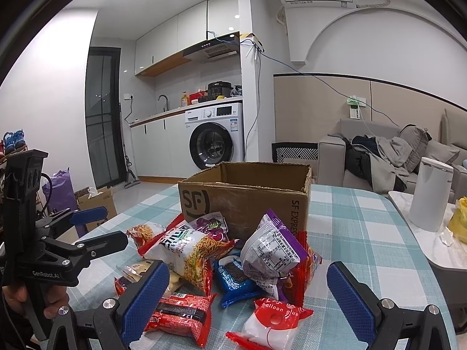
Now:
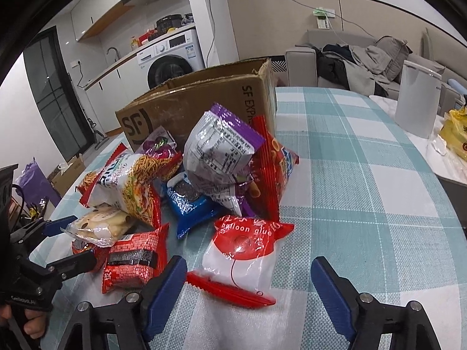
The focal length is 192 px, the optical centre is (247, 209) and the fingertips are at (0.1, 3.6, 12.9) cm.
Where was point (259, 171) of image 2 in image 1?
[295, 270]
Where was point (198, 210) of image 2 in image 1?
[242, 289]
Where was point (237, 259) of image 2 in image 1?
[272, 328]
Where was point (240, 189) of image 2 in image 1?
[280, 281]
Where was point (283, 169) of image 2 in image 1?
[311, 269]
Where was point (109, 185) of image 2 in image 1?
[172, 250]
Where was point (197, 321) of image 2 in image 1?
out of view
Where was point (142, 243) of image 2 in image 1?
[196, 304]
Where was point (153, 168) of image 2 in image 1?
[212, 248]
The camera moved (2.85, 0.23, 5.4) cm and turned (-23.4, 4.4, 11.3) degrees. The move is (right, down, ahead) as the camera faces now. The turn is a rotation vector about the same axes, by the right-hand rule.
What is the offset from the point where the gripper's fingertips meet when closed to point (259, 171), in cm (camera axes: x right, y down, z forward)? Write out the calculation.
In image 1: (295, 270)
Lens distortion: too large to triangulate
Estimated depth ≈ 13.8 cm
Right of the camera = (x − centre x) × depth / focal length = (259 − 247) × 13.8 / 192 = 0.9 cm
Down from the camera = (y − centre y) × depth / focal length = (171 − 209) × 13.8 / 192 = -2.7 cm
Offset = (right, down, depth) − fingertips = (0.9, -2.7, 13.8) − (0.1, 3.6, 12.9) = (0.8, -6.3, 0.9) cm
Is that point where the fingertips would close? no
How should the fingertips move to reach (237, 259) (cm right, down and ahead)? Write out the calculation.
In image 1: (272, 328)
Lens distortion: too large to triangulate
Estimated depth ≈ 11.4 cm
Right of the camera = (x − centre x) × depth / focal length = (237 − 247) × 11.4 / 192 = -0.6 cm
Down from the camera = (y − centre y) × depth / focal length = (259 − 209) × 11.4 / 192 = 3.0 cm
Offset = (right, down, depth) − fingertips = (-0.6, 3.0, 11.4) − (0.1, 3.6, 12.9) = (-0.7, -0.6, -1.5) cm
Is that point where the fingertips would close? yes
